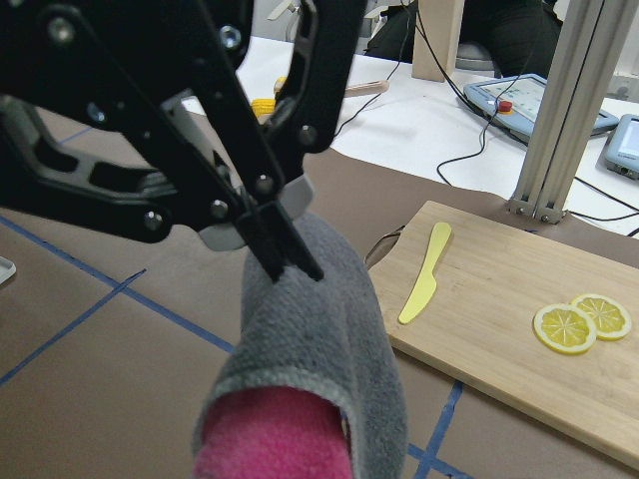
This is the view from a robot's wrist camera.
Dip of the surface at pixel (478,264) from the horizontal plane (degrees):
0
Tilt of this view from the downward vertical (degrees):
49
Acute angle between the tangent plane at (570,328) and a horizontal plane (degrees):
7
